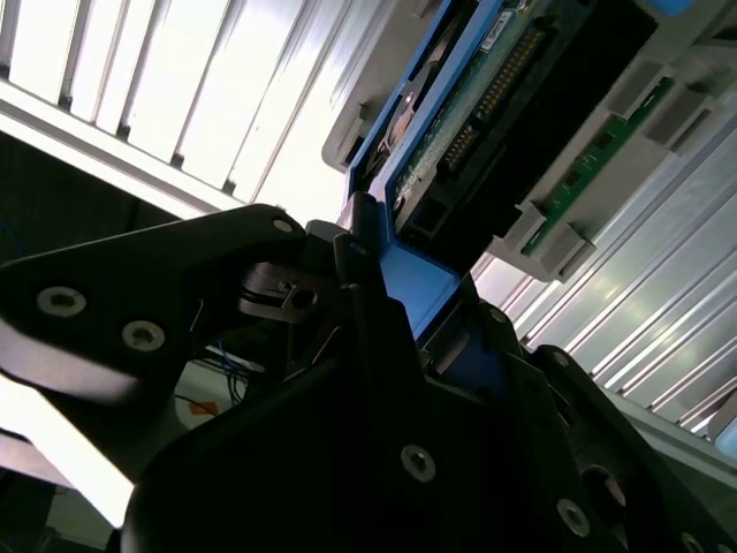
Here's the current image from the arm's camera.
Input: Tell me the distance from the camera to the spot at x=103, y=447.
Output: 6.2 centimeters
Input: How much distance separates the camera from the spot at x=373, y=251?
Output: 12.1 centimeters
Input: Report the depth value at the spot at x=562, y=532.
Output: 6.3 centimeters
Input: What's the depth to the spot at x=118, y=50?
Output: 28.9 centimeters
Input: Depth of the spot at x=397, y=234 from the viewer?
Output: 13.0 centimeters
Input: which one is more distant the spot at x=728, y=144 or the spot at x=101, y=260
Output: The spot at x=728, y=144
